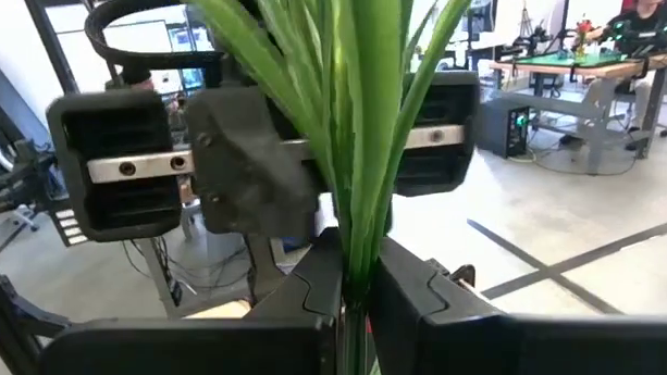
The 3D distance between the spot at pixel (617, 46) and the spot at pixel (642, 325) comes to 3.5 metres.
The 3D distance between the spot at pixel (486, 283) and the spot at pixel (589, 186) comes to 1.4 metres.
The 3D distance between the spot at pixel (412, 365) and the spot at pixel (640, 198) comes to 3.1 metres.
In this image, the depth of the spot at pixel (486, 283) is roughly 1.9 metres.
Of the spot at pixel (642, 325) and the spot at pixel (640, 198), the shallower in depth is the spot at pixel (642, 325).
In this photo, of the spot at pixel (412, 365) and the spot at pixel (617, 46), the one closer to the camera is the spot at pixel (412, 365).
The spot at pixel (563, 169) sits 2.9 metres from the camera.
